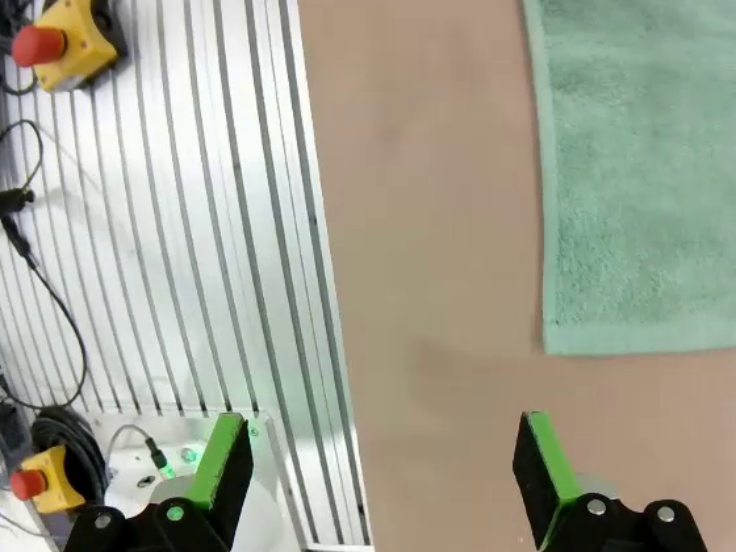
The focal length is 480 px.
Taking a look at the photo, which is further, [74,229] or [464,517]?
[74,229]

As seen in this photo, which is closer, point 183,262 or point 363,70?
point 363,70

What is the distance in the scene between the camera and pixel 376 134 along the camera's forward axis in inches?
9.03

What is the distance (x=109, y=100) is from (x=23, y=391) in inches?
16.36

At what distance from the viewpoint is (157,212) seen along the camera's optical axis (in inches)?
16.28

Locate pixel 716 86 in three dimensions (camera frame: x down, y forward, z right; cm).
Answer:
(-10.4, 18.9, 18.5)

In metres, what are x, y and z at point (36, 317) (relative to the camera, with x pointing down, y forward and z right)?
(0.045, 0.480, -0.406)

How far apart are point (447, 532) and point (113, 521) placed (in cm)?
25.9

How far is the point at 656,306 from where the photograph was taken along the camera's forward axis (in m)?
0.224

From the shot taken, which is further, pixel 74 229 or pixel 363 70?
pixel 74 229

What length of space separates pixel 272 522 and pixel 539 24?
0.493 metres

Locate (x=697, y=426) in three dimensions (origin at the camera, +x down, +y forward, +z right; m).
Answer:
(0.091, 0.235, 0.206)

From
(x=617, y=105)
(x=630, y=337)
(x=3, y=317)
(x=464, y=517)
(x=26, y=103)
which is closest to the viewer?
(x=617, y=105)

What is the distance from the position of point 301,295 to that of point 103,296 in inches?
8.89

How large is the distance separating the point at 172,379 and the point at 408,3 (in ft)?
1.350

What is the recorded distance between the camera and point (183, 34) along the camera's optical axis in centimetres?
36.7

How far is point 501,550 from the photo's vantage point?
0.919 feet

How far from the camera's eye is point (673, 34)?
0.617 feet

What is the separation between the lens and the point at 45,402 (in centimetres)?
51.4

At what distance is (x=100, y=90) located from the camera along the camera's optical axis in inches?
15.50

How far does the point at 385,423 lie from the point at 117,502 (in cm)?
34.4

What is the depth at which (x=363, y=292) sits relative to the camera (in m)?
0.250

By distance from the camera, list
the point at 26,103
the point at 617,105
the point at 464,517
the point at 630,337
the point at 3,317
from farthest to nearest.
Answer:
the point at 3,317
the point at 26,103
the point at 464,517
the point at 630,337
the point at 617,105
